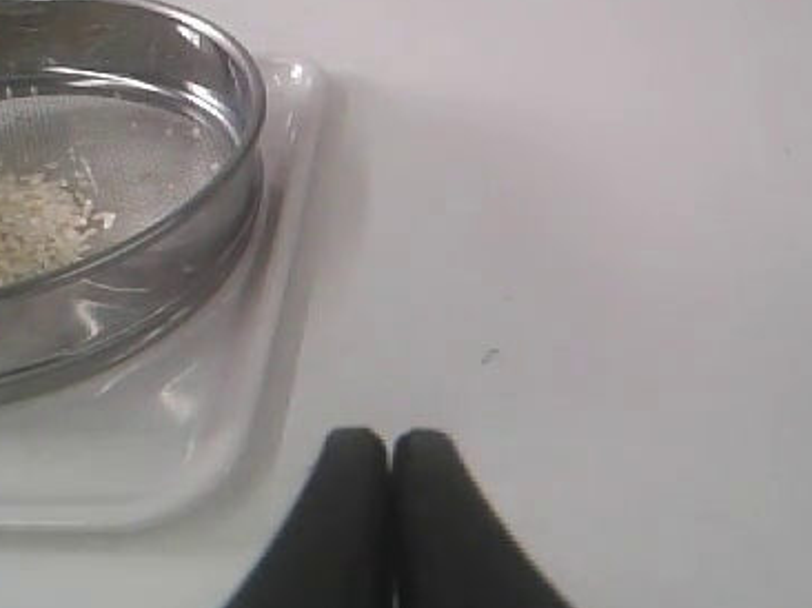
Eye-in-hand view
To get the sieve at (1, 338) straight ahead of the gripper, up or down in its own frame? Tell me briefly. It's down.
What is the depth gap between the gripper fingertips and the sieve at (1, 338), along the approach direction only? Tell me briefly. Approx. 19.5 cm.
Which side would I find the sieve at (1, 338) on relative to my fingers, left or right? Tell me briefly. Looks like left.
